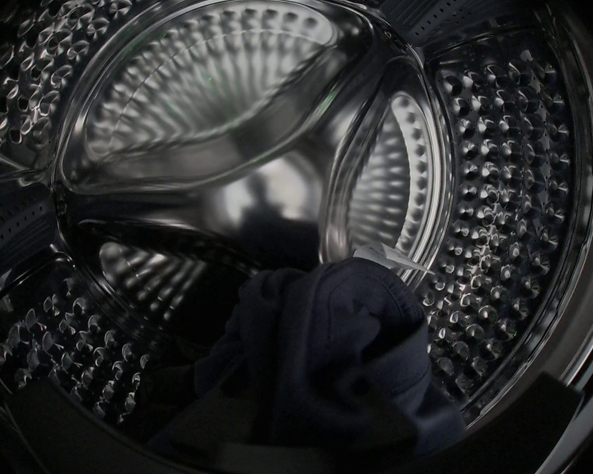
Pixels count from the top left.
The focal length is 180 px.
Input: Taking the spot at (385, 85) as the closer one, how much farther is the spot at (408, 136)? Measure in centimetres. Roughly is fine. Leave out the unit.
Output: 4
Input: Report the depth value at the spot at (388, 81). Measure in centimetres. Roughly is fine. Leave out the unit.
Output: 14
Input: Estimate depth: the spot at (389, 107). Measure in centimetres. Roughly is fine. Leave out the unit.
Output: 16
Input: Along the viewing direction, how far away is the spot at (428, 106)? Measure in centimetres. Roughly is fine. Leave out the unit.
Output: 17
